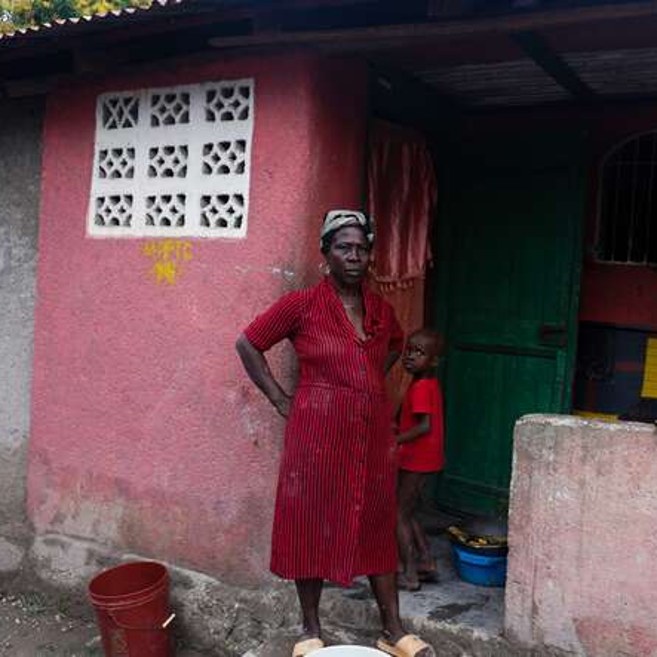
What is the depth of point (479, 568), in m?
4.145
